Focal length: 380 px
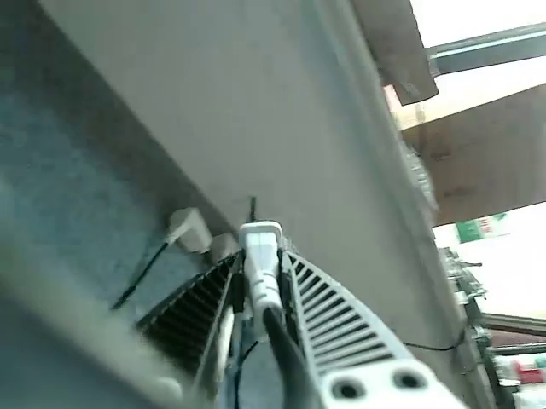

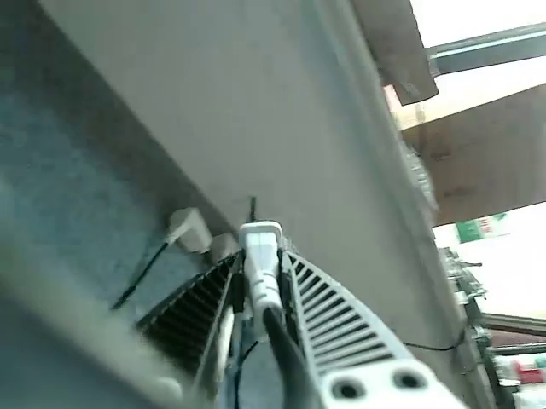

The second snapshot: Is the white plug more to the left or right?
Left.
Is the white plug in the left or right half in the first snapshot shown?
Left.
